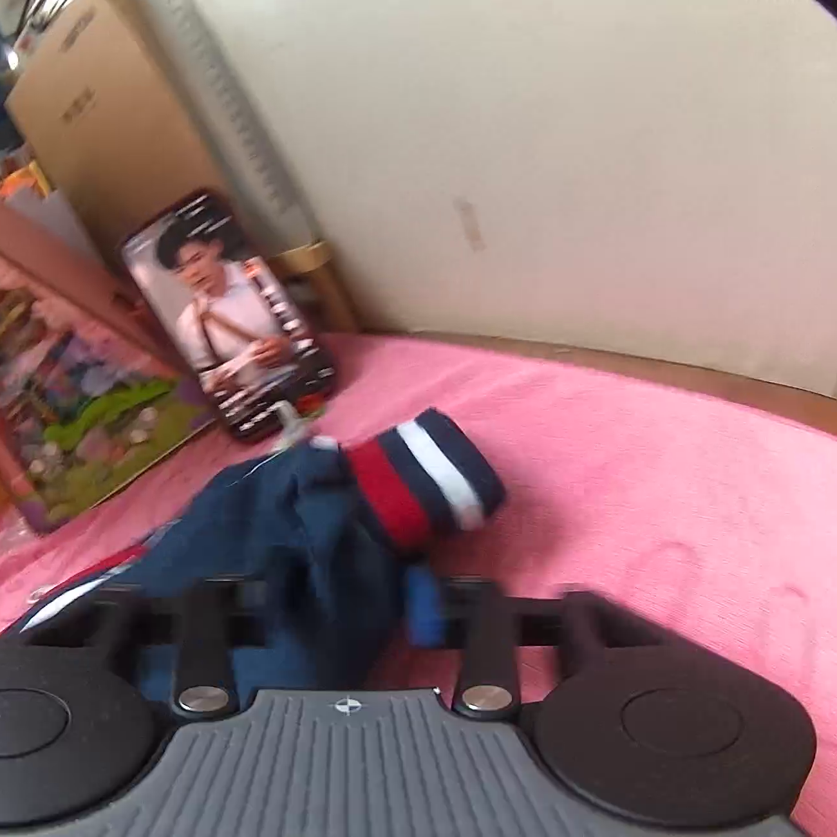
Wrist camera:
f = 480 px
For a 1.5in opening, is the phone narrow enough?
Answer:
No.
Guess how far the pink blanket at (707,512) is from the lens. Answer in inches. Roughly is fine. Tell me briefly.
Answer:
Approximately 5in.
